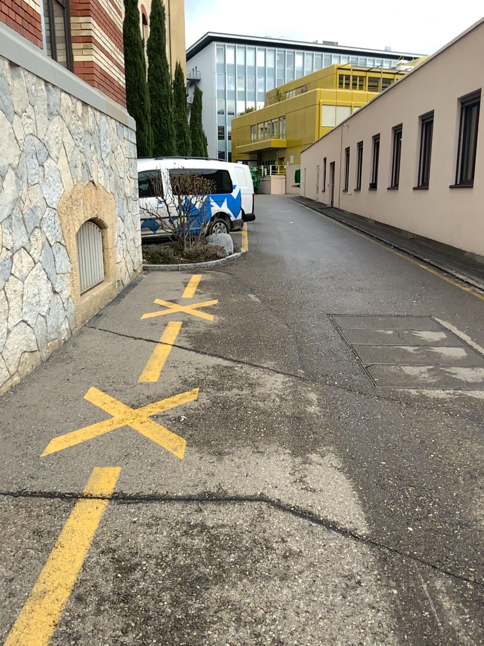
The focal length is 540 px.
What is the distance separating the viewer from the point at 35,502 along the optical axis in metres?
2.59

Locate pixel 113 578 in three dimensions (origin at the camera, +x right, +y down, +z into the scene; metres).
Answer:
(-0.50, 1.03, 2.11)

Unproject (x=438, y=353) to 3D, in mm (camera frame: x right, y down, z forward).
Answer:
(1819, 344, 4941)

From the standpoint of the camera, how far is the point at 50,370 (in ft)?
14.2

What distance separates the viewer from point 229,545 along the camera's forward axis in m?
2.31

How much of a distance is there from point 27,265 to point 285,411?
226 centimetres

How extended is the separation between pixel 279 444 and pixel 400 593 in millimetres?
1226

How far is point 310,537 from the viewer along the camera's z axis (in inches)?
93.1

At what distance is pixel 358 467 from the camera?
2.95 meters

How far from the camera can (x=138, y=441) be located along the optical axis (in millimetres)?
3176

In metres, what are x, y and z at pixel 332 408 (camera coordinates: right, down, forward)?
(0.63, 0.64, 3.71)

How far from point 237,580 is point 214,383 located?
2063 millimetres

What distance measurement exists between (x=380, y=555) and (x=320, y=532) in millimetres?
273

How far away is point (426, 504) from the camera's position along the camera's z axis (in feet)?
8.59

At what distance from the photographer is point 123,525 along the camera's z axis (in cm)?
243

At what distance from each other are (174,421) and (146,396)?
503 millimetres

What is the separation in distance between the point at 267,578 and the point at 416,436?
1575 mm

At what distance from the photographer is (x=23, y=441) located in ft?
10.4
